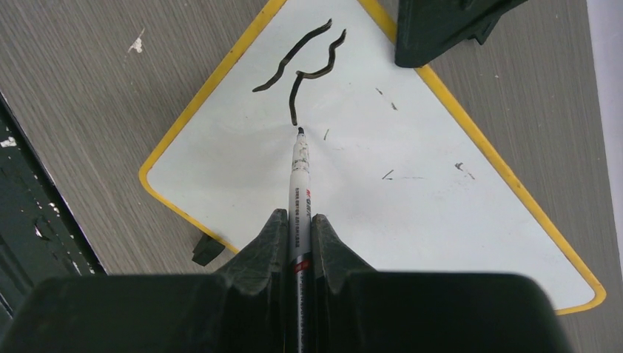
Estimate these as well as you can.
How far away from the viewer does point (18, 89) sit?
23.0 cm
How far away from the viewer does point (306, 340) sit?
9.4 cm
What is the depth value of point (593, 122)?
50.7 cm
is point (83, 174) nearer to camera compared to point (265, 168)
No
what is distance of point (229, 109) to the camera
18.4 cm
